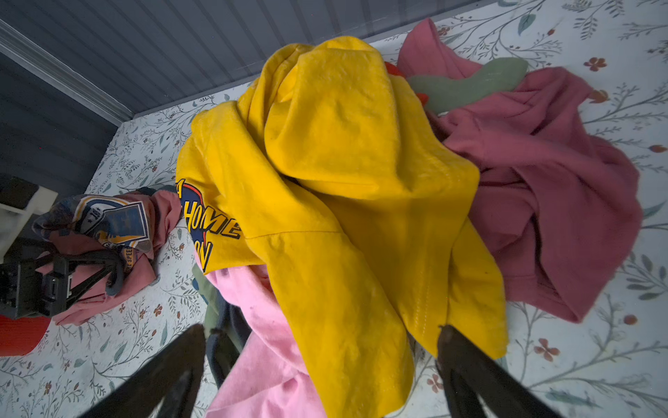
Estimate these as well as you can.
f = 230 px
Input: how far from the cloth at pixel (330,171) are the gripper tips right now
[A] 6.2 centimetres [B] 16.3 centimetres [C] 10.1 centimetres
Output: [C]
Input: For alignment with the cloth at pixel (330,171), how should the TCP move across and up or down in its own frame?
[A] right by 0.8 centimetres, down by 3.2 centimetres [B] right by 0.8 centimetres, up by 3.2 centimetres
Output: [B]
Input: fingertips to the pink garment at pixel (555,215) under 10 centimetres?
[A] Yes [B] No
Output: [B]
